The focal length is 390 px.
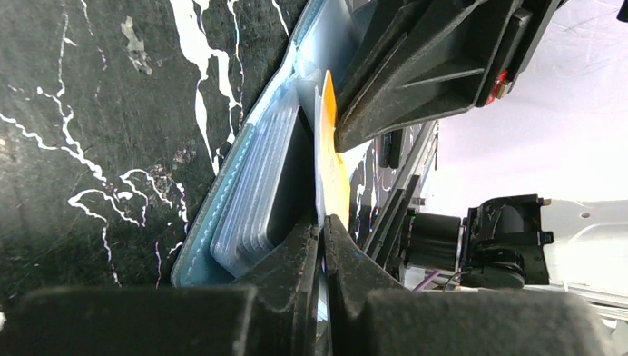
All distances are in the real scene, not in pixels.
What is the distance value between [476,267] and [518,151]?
0.330 metres

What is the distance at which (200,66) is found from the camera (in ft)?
0.370

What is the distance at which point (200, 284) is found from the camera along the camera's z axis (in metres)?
0.118

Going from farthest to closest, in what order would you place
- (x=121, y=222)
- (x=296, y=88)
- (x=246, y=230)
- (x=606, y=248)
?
(x=606, y=248) > (x=296, y=88) > (x=246, y=230) > (x=121, y=222)

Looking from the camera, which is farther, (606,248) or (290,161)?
(606,248)

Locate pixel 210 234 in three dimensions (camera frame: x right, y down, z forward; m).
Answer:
(-0.030, 0.017, 0.117)

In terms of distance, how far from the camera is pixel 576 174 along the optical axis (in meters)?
0.607

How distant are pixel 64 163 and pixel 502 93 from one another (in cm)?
19.1

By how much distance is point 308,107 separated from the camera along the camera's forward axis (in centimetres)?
14.5

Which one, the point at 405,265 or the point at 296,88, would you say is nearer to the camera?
the point at 296,88

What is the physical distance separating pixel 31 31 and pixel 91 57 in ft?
0.039

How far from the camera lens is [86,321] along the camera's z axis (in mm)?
33

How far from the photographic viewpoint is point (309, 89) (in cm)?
14.7

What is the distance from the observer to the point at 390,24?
167 mm

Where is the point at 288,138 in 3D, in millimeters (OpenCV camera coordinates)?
(-8, -13, 131)

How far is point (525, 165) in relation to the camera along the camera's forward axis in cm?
63.4

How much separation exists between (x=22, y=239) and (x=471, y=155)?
2.224 ft

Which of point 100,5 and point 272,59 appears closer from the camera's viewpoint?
point 100,5

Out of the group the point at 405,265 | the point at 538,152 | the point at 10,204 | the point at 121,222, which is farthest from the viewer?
the point at 538,152

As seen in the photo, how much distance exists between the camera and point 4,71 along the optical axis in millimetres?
68

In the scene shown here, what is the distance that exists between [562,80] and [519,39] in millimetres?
465

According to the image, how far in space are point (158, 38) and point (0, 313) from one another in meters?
0.067

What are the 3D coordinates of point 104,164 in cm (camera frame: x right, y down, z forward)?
(-4.6, -0.3, 8.8)
